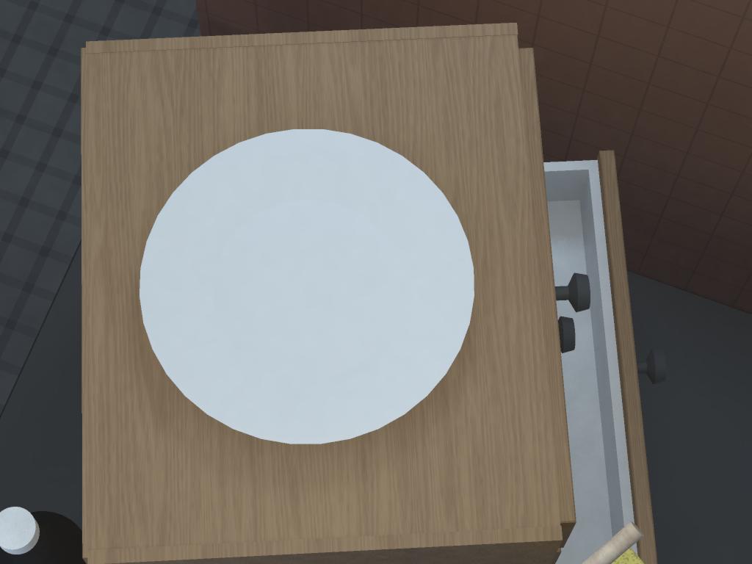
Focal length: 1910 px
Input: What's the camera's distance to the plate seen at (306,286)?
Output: I'd estimate 1.27 m.
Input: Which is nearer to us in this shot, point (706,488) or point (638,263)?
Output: That would be point (706,488).
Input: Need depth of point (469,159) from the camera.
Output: Depth: 1.31 m.
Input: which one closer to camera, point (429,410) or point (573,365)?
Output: point (429,410)
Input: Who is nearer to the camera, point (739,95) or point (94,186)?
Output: Point (94,186) is the nearer one.
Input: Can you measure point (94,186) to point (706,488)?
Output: I'd say 0.63 m.
